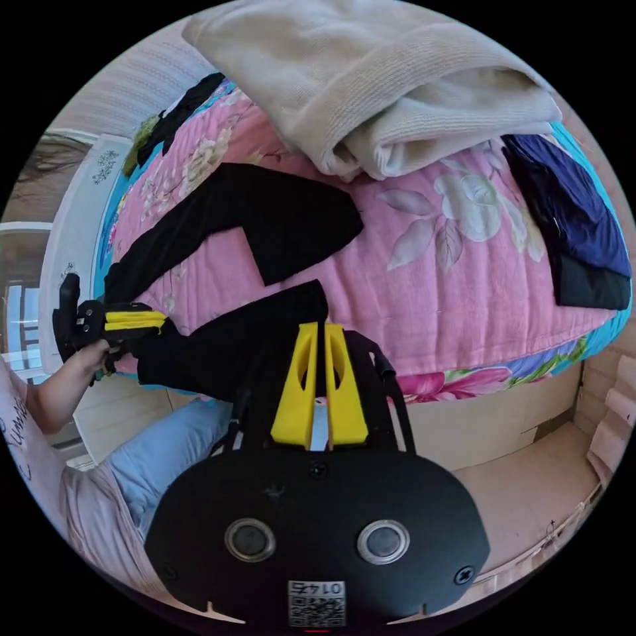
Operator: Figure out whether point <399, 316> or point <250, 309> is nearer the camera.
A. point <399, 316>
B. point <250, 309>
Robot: A. point <399, 316>
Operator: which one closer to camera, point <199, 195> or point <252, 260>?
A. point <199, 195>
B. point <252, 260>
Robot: B. point <252, 260>
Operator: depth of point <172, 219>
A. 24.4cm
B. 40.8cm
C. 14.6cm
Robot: A. 24.4cm
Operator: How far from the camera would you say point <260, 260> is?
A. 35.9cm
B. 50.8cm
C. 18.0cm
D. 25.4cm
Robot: C. 18.0cm
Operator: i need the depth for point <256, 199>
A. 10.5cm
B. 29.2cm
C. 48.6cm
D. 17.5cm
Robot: D. 17.5cm
